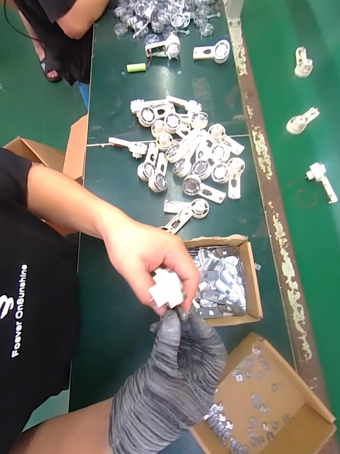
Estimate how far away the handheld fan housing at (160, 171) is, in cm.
42.1
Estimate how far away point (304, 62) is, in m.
0.50
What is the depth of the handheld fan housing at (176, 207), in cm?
39.6
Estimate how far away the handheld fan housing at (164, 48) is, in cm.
51.4
